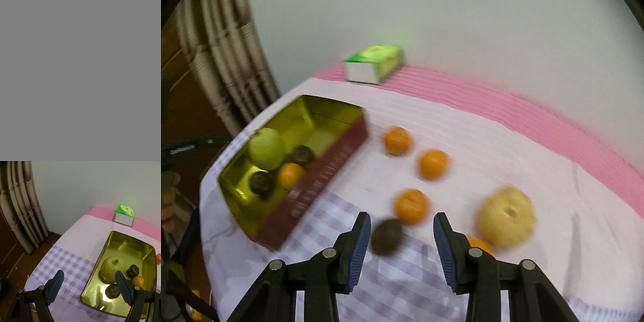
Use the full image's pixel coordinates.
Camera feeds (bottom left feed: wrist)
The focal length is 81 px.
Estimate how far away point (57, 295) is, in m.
0.178
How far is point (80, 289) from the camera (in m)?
0.192
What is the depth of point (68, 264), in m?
0.237
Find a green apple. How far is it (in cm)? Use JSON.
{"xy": [113, 269], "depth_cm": 16.6}
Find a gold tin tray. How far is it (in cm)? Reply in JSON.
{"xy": [153, 266], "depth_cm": 19.3}
